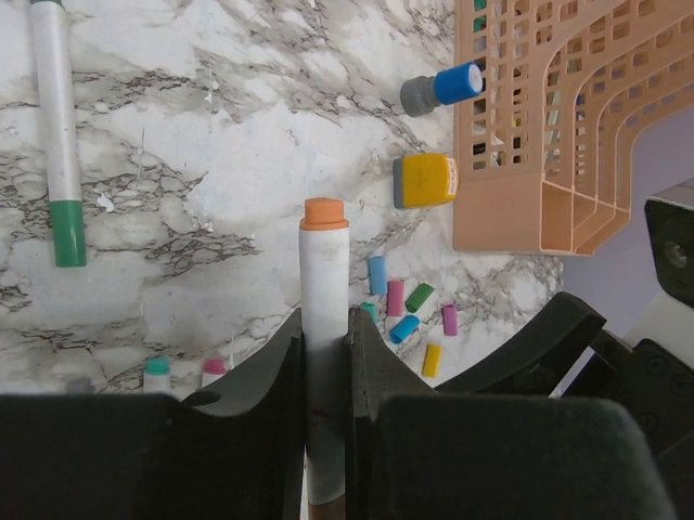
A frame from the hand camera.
Input: Wider than 0.4 inches? I mean the blue cap at <459, 83>. Answer yes or no.
Output: yes
Input: From this vantage point, how far off is the blue cap at <459, 83>?
Output: 13.2 inches
Input: How far away from the viewer does the brown cap at <323, 213> sit?
Output: 4.2 inches
Input: what depth is the green cap at <66, 211> at
Output: 7.5 inches
